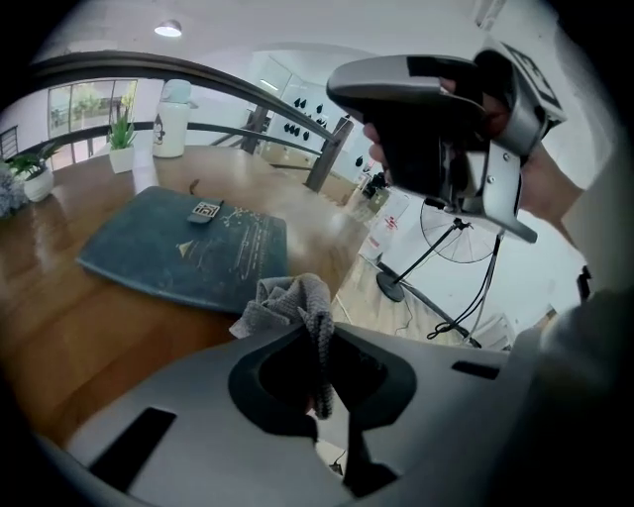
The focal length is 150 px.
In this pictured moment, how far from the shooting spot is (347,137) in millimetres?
1474

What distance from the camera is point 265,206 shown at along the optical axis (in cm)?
25.1

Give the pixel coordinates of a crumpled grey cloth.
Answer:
(286, 302)

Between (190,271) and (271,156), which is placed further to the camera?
(271,156)

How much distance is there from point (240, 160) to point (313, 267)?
1.368ft

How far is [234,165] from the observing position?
1.104 ft

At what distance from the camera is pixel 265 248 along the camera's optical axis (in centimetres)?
15.8

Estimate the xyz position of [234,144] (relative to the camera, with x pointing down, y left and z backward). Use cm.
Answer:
(-160.0, 122.3, -179.8)

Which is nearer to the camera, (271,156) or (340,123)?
(340,123)

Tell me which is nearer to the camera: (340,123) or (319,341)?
(319,341)

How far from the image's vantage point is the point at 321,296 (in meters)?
0.10

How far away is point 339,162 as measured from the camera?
3.19 m

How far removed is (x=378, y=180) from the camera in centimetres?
447.8

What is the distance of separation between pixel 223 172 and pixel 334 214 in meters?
0.28

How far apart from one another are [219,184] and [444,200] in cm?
33.3

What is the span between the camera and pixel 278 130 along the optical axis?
3.27 m

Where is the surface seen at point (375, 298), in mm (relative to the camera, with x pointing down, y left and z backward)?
(493, -612, -1416)

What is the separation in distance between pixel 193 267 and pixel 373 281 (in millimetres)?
1728
